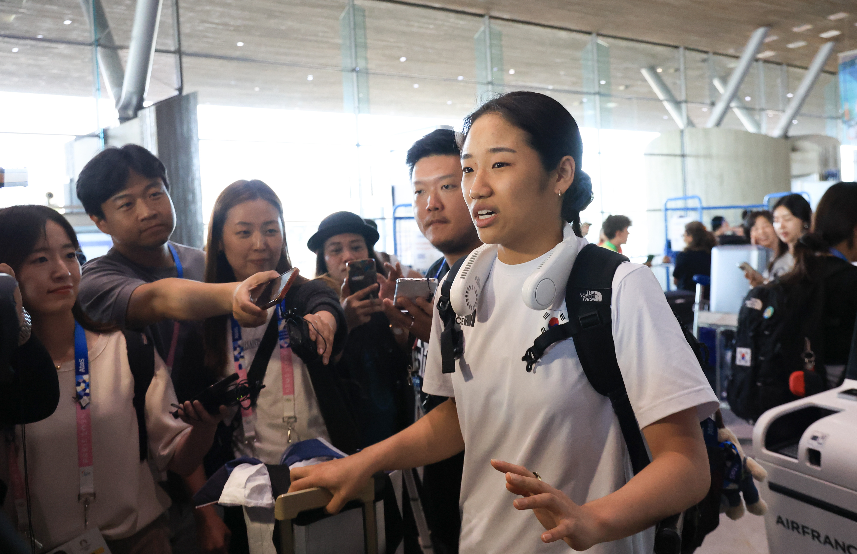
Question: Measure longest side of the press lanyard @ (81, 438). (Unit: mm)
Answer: I'd guess 431 millimeters.

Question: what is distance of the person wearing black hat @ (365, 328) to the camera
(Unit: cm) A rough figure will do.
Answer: The person wearing black hat @ (365, 328) sits about 225 centimeters away.

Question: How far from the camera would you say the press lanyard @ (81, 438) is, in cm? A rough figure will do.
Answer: It's 156 centimeters away.

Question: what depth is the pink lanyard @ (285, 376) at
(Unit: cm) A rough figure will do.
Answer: 183 centimeters, roughly.

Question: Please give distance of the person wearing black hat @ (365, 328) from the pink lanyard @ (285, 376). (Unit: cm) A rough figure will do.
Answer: Looks like 45 centimeters.

